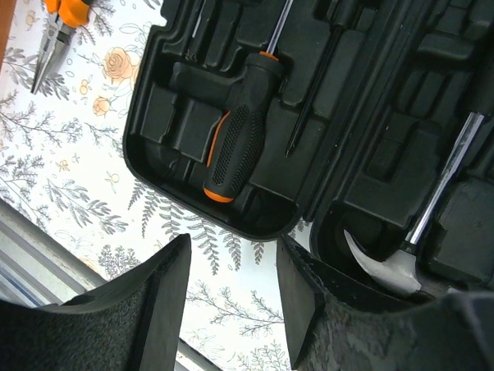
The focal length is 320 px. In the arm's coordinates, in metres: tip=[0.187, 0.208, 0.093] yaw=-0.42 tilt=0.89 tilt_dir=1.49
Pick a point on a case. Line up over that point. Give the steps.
Case: pixel (387, 118)
Where the gripper would land: (272, 224)
Offset right in the picture ≈ 0.068 m
Offset up in the picture ≈ 0.062 m
Picture right, in the arm's axes = (cos(yaw), sin(yaw)) = (cos(-0.42), sin(-0.42)) = (0.913, -0.408)
Picture up, in the arm's axes = (-sin(yaw), cos(yaw)) = (0.408, 0.913)
Move = offset right × picture right + offset up × picture up = 0.068 × (0.913, -0.408) + 0.062 × (0.408, 0.913) = (0.087, 0.029) m
New position = tip + move = (0.187, 0.208) + (0.087, 0.029) = (0.274, 0.237) m
Length of the move = √(0.087² + 0.029²) = 0.092 m
Already lined up (within 0.02 m)? 0.092 ≥ 0.02, so no
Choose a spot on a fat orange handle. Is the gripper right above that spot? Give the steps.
Fat orange handle: pixel (75, 20)
Where the gripper would land: (272, 224)
Offset right in the picture ≈ -0.176 m
Offset up in the picture ≈ 0.169 m
Picture right, in the arm's axes = (cos(yaw), sin(yaw)) = (cos(-0.42), sin(-0.42)) = (0.913, -0.408)
Picture up, in the arm's axes = (-sin(yaw), cos(yaw)) = (0.408, 0.913)
Move = offset right × picture right + offset up × picture up = -0.176 × (0.913, -0.408) + 0.169 × (0.408, 0.913) = (-0.092, 0.226) m
New position = tip + move = (0.187, 0.208) + (-0.092, 0.226) = (0.095, 0.434) m
Length of the move = √((-0.092)² + 0.226²) = 0.244 m
Lined up (within 0.02 m)? 0.244 ≥ 0.02, so no
